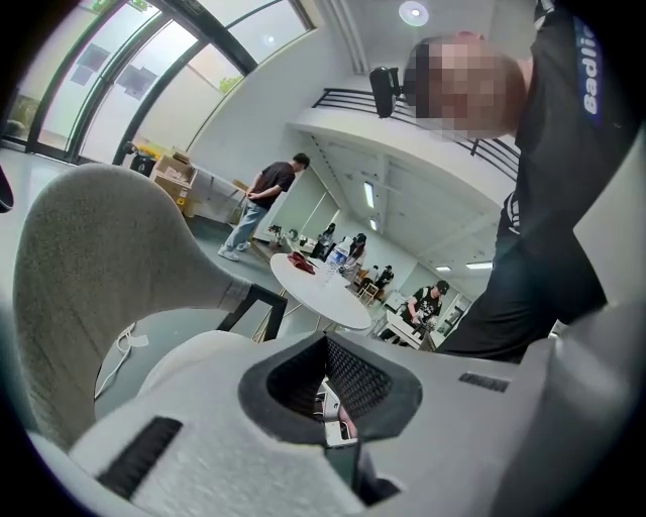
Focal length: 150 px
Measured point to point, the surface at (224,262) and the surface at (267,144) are 2.36 m apart.
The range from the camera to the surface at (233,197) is 2.52 m.
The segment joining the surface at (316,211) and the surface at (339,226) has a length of 0.96 m.
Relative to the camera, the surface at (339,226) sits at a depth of 5.16 m.
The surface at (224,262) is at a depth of 1.86 m.
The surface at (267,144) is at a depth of 2.46 m.
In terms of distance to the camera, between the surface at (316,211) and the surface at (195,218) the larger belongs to the surface at (316,211).
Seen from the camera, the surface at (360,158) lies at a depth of 2.73 m.
